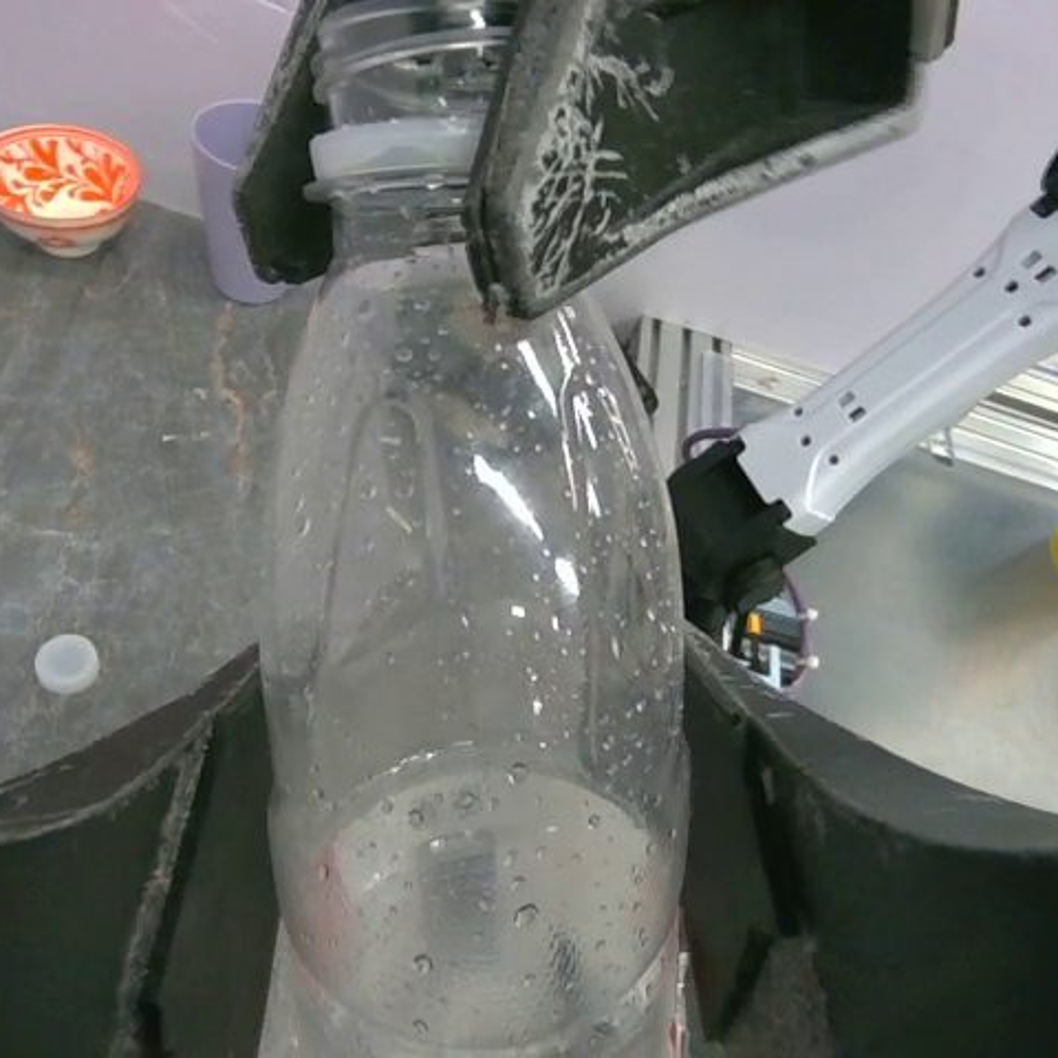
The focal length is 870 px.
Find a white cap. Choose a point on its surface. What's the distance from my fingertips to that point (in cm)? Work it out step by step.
Where the fingertips would meet: pixel (486, 640), depth ≈ 14.9 cm
White cap: pixel (69, 662), depth ≈ 47.8 cm
Ahead = object depth - fingertip depth = 47.8 - 14.9 = 32.9 cm
Right of the fingertips ≈ -23.6 cm
Down from the fingertips ≈ 5.4 cm
Total distance = √(ahead² + right² + down²) = √(32.9² + (-23.6)² + 5.4²) = 40.8 cm
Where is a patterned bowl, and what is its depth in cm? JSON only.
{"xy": [58, 186], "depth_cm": 66.9}
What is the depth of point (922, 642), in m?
0.652
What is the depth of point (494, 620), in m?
0.101
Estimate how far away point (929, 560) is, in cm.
70.5
